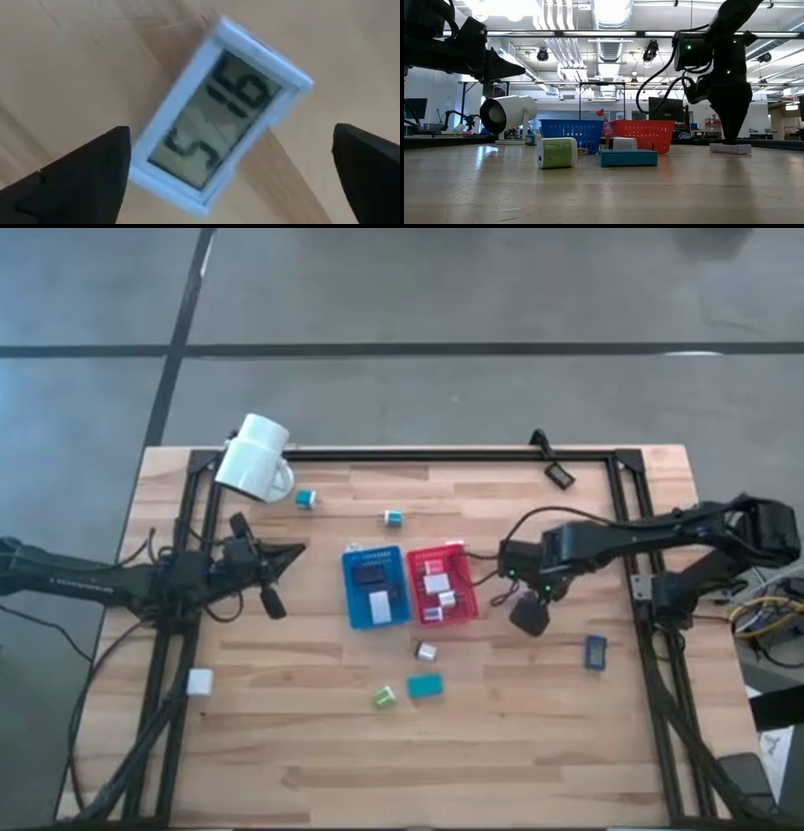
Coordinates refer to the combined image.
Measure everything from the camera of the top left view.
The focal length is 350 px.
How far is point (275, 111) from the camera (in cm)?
11.6
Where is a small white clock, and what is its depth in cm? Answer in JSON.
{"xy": [217, 118], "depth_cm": 11.8}
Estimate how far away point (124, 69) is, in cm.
12.4
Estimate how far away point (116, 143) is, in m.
0.092
